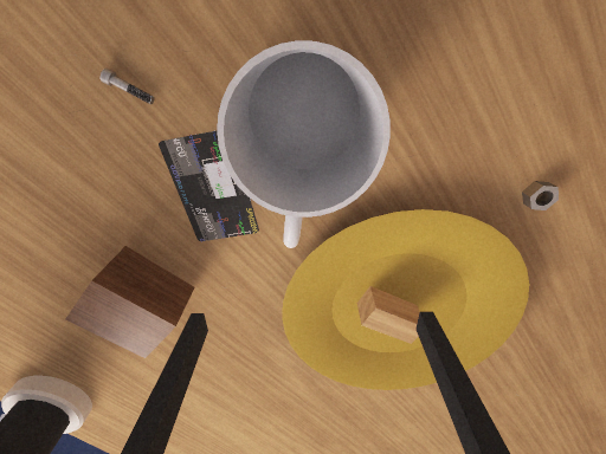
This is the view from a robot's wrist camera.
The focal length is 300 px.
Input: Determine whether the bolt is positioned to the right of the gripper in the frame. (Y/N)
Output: N
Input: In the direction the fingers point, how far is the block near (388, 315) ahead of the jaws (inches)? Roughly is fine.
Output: 4 inches
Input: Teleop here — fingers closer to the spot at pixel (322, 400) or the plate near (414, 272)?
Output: The plate
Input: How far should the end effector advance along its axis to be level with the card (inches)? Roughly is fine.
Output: 5 inches
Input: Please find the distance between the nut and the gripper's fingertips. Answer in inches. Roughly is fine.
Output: 9 inches
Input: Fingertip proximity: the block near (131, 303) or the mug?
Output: The mug
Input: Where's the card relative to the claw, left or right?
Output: Left
